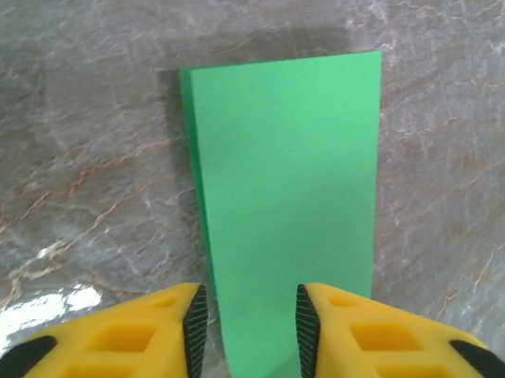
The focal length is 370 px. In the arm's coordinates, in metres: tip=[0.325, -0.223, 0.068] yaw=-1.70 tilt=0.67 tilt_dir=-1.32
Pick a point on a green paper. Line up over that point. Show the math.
Green paper: at (283, 131)
Going straight down, the gripper lands at: (163, 230)
Error right in the image ~ 0.046 m
Error up in the image ~ 0.035 m
Image right, in the arm's axes = (cos(yaw), sin(yaw)) = (cos(-1.70), sin(-1.70)) = (-0.129, -0.992)
Image up, in the arm's axes = (-sin(yaw), cos(yaw)) = (0.992, -0.129)
Move = error right * image right + error up * image up = 0.046 * (-0.129, -0.992) + 0.035 * (0.992, -0.129) = (0.029, -0.050) m
New position = tip + move = (0.325, -0.223) + (0.029, -0.050) = (0.354, -0.273) m
Length of the move = sqrt(0.029**2 + (-0.050)**2) = 0.058 m
Lined up to begin with (within 0.02 m)? 0.058 >= 0.02, so no
